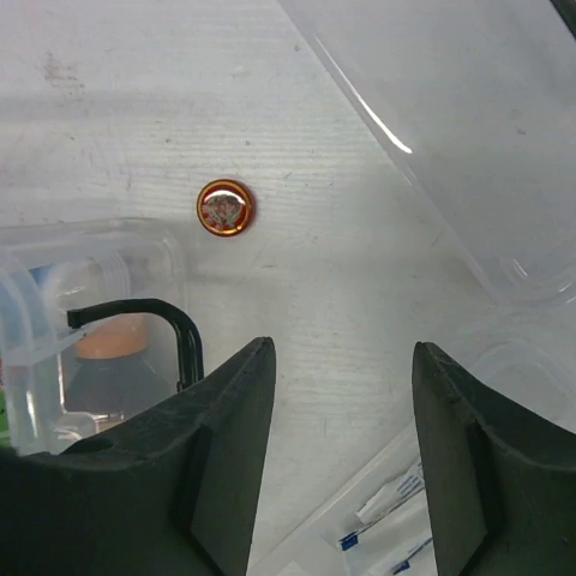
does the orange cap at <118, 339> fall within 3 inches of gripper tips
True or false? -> false
